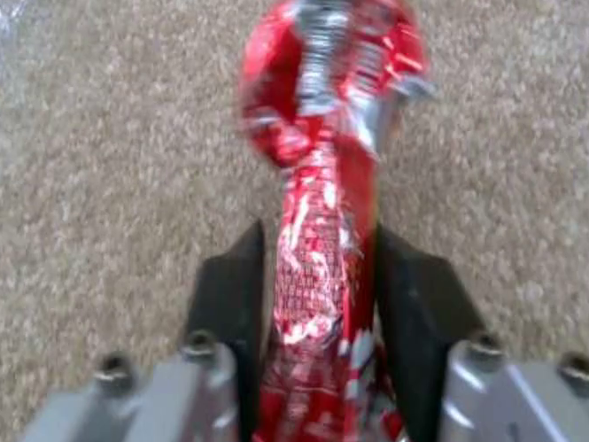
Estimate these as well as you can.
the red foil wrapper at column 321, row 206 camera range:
10.9 centimetres.
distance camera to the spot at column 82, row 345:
13.7 centimetres.
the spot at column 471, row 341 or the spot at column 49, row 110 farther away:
The spot at column 49, row 110.
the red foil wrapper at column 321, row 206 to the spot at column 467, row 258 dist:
5.6 centimetres.
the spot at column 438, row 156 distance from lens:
15.6 centimetres.
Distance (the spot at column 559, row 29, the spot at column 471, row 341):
14.6 centimetres.
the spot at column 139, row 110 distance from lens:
18.7 centimetres.
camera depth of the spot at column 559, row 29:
17.8 centimetres.
